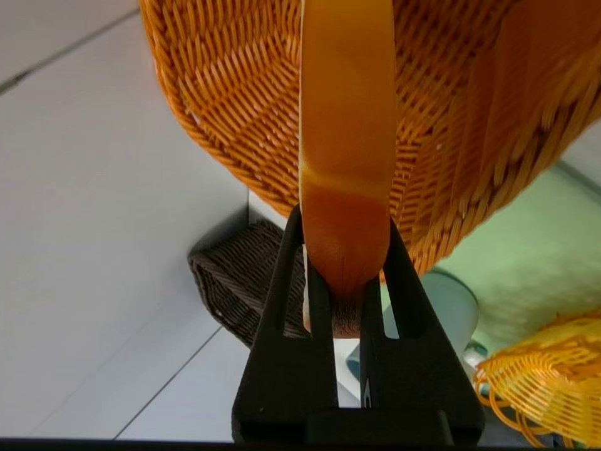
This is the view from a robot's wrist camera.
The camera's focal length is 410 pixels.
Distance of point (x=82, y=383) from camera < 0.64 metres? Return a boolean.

true

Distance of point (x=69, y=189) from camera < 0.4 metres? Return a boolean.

true

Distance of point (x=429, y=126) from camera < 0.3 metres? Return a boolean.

true

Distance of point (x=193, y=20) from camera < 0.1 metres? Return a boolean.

false

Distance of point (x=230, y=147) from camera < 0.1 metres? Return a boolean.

false

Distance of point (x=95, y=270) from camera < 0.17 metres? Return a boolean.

false

